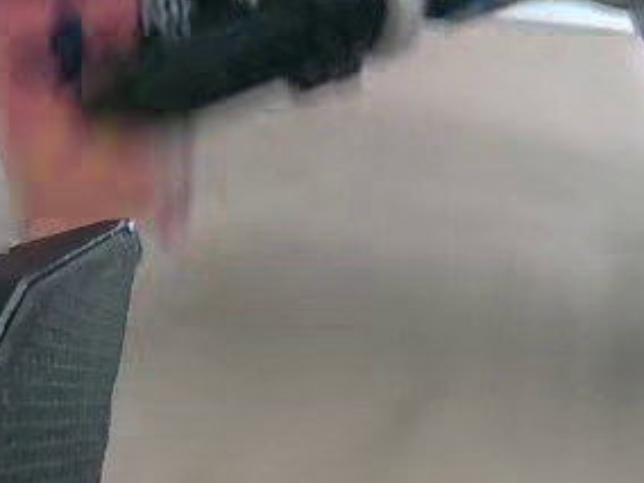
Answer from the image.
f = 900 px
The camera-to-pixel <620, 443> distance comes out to 27 centimeters.
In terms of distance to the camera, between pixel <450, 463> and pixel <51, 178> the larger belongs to pixel <51, 178>.
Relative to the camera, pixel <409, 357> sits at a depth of 30 centimeters.
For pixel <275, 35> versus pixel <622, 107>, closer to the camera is pixel <275, 35>.
